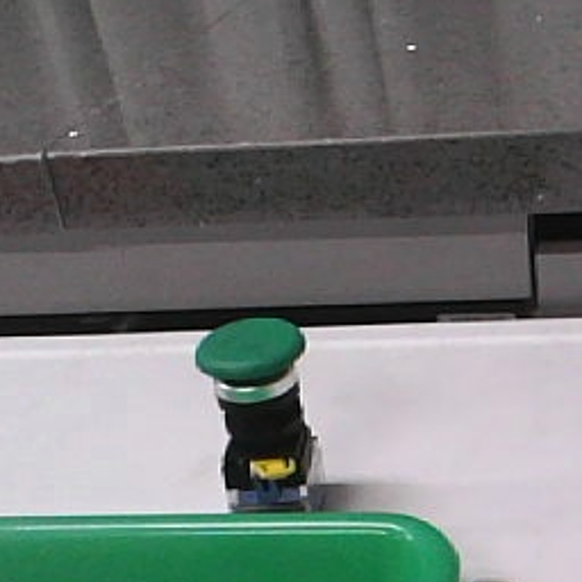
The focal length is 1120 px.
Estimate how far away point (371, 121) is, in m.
0.536
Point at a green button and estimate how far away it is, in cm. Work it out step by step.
Position in the image: (251, 351)
Edges: (196, 352), (303, 352)
Span in pixels = 303 - 196 = 107 px
Actual span ≈ 3.7 cm
Distance = focal length * actual span / span in pixels = 1120 * 3.7 / 107 = 38.7 cm
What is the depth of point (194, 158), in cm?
52.2
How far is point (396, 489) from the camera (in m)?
0.441
